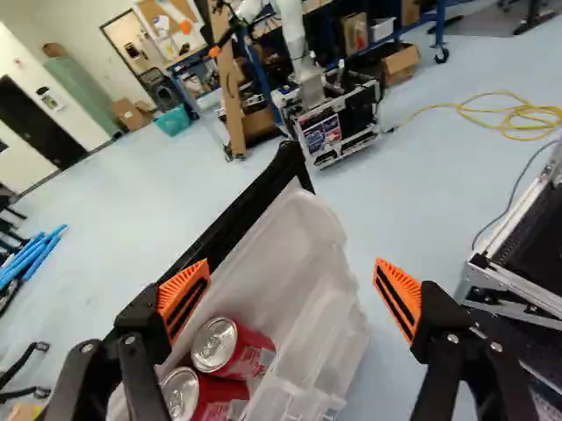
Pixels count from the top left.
Q: Report the point-to-point distance between point <108, 173> and the nearer-to-centre can located at <233, 346>. [feet] Roughly is fine.
A: Around 15 feet, point to point.
Q: how far away is point <508, 73> from the camera in this shot
[feet] Roughly is fine.
A: 5 feet.
Q: checking depth order, point <108, 173> or the nearer-to-centre can located at <233, 346> nearer the camera?
A: It's the nearer-to-centre can located at <233, 346>.
Q: How far is point <117, 203> away from point <453, 319>? [feet] Roughly is fine.
A: Approximately 11 feet.
Q: For this image, determine the depth of point <99, 106>. [feet] Roughly is fine.
A: Roughly 15 feet from the viewpoint.
Q: Quick one: how much further out is point <117, 203> than point <264, 10>? [feet] Roughly is fine.
A: Roughly 4 feet.
